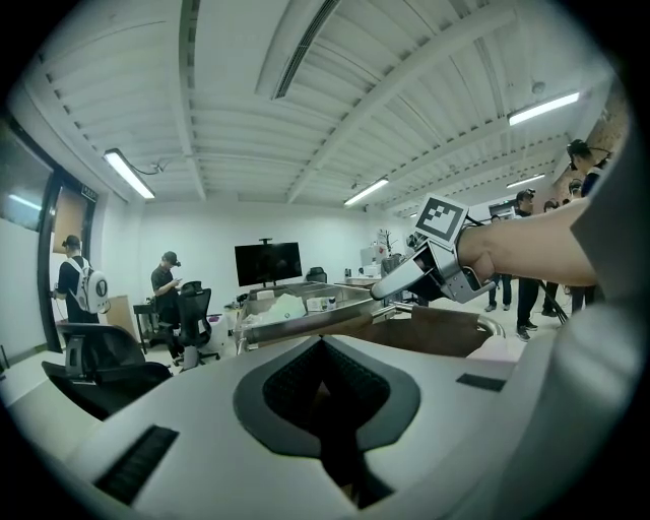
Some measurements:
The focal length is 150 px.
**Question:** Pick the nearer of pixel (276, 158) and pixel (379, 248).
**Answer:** Pixel (276, 158).

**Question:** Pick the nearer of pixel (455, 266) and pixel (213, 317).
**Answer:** Pixel (455, 266).

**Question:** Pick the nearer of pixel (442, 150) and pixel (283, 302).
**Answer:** Pixel (283, 302).

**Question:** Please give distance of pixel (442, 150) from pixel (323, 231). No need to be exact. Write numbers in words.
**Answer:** Three hundred five centimetres.

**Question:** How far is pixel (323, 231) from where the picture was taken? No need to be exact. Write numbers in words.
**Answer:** Three hundred eighty-six centimetres.

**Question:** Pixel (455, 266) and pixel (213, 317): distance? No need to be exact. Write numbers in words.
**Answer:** Three hundred centimetres.

